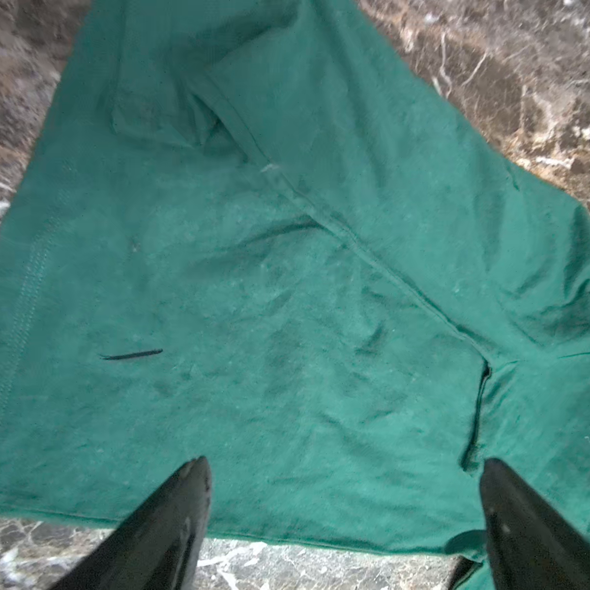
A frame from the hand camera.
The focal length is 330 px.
(1) The gripper must shift which way to line up with the cloth at (366, 314), left or right?
Solution: right
(2) I want to know how far the cloth at (366, 314) is from the camera. In centimeters, please.
Solution: 25.2 cm
